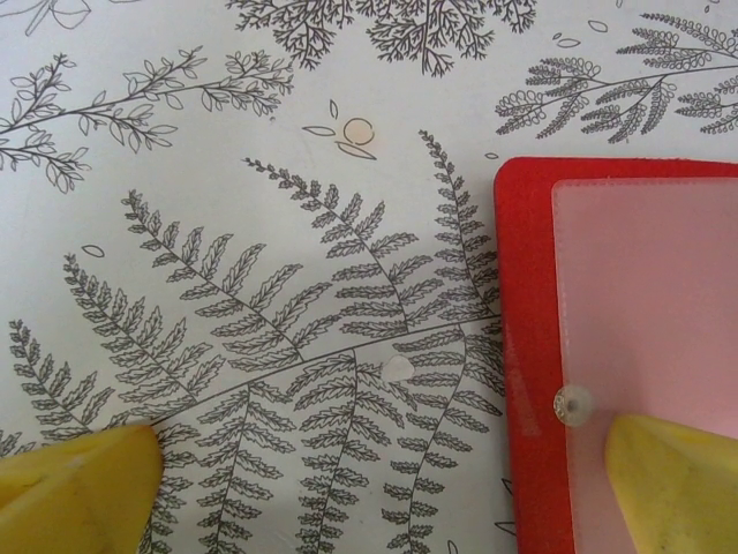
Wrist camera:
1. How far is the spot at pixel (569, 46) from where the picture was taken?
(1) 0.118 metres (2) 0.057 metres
1
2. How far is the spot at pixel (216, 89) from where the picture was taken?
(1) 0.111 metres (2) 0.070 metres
1
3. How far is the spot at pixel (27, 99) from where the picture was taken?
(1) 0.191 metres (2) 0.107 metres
2
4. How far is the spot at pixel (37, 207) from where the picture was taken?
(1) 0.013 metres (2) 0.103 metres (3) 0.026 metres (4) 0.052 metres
2
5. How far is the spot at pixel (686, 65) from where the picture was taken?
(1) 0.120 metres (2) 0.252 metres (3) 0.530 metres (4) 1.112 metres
1
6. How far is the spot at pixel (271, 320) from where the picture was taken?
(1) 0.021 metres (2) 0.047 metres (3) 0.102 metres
3
